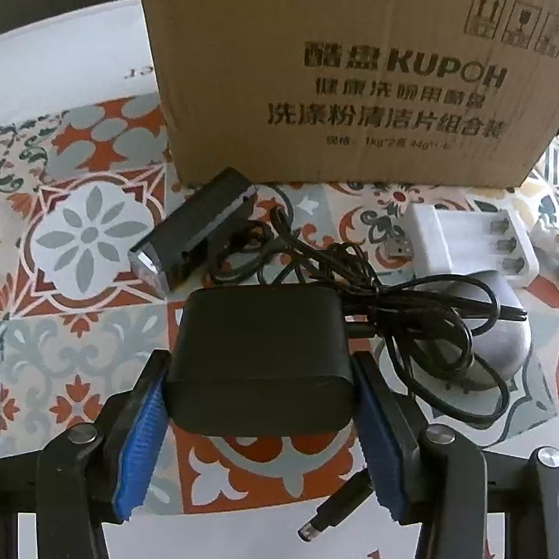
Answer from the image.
Prompt: Does the cardboard box or the barrel plug sit farther from the camera?
[a] the barrel plug
[b] the cardboard box
Response: b

Prompt: How about the black power adapter, does it exceed 2.8 cm across?
[a] Yes
[b] No
Response: a

Prompt: Report the depth value at the black flashlight.
[a] 8.6 cm
[b] 12.4 cm
[c] 18.1 cm
Response: c

Prompt: Need depth of the black power adapter from the camera.
[a] 17.4 cm
[b] 9.9 cm
Response: b

